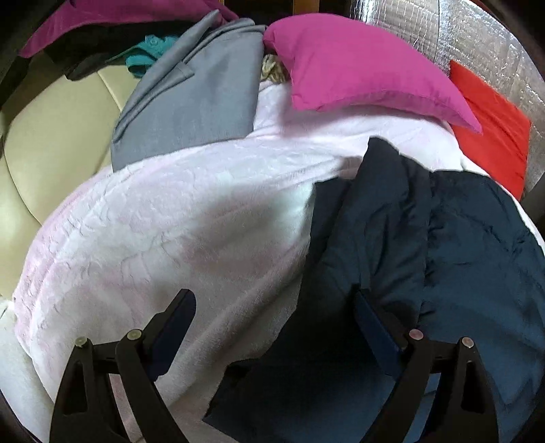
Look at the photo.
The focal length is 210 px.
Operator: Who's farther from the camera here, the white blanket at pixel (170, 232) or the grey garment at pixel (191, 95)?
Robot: the grey garment
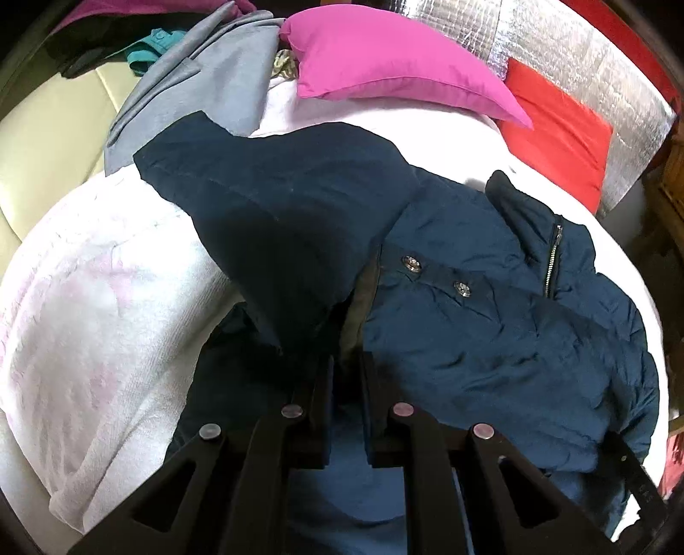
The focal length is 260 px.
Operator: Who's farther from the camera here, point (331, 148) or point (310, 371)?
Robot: point (331, 148)
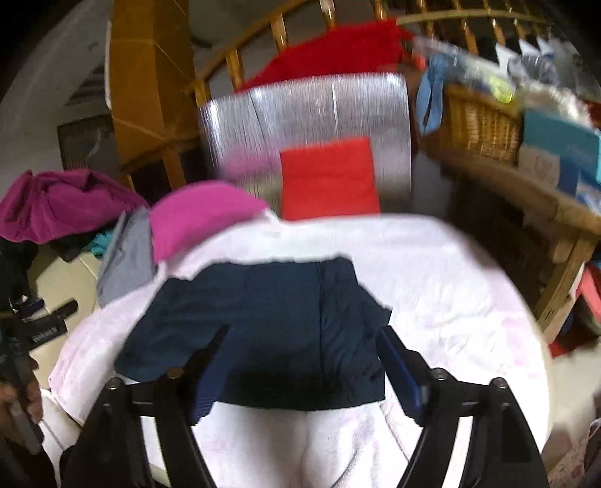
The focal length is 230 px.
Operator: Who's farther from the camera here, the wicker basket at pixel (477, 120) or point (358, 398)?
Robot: the wicker basket at pixel (477, 120)
